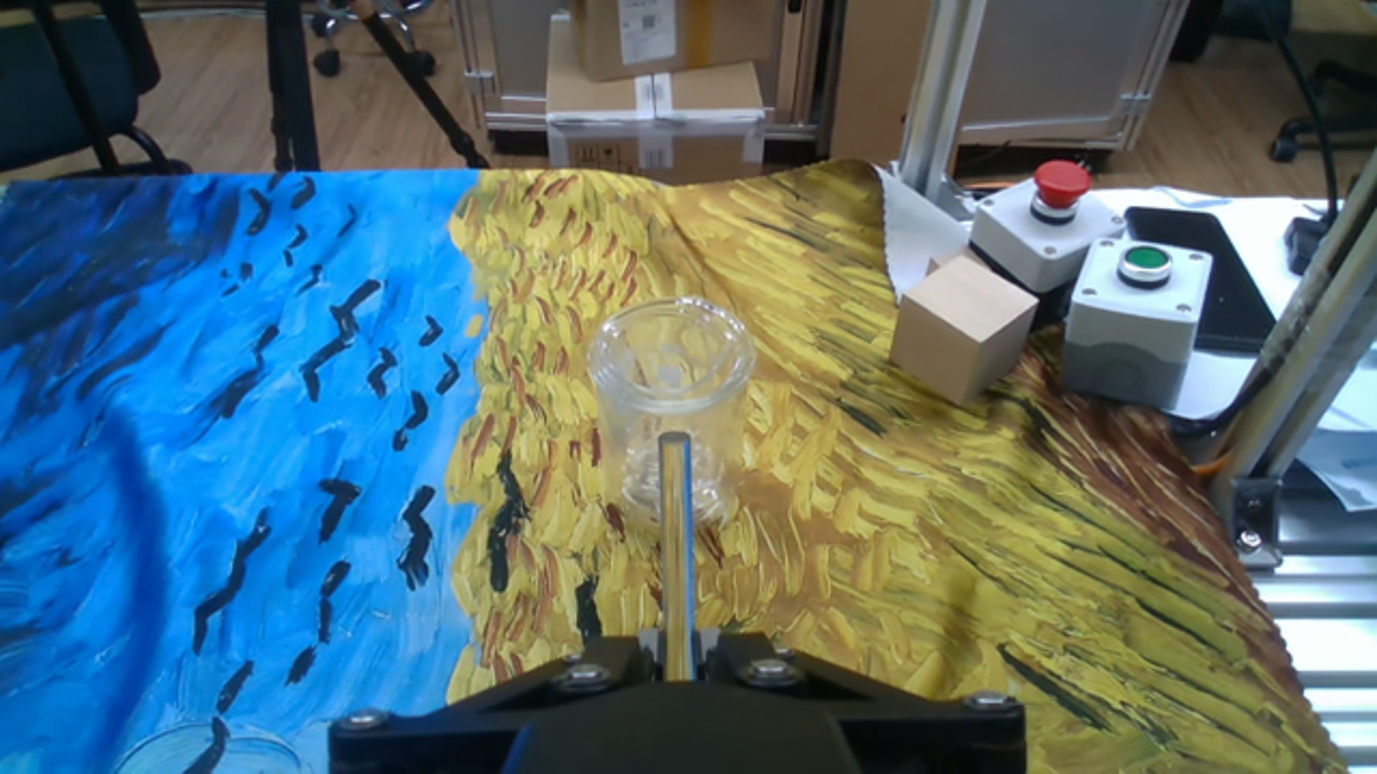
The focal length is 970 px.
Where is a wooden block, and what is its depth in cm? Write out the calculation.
Location: (962, 325)
Opposite edges: (926, 383), (995, 274)
Span in pixels = sqrt((995 - 926)^2 + (383 - 274)^2) = 129 px
Actual span ≈ 7.9 cm
Distance from the camera = focal length * actual span / span in pixels = 970 * 7.9 / 129 = 59.4 cm
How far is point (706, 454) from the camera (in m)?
0.502
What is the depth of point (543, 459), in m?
0.576
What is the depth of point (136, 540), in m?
0.530
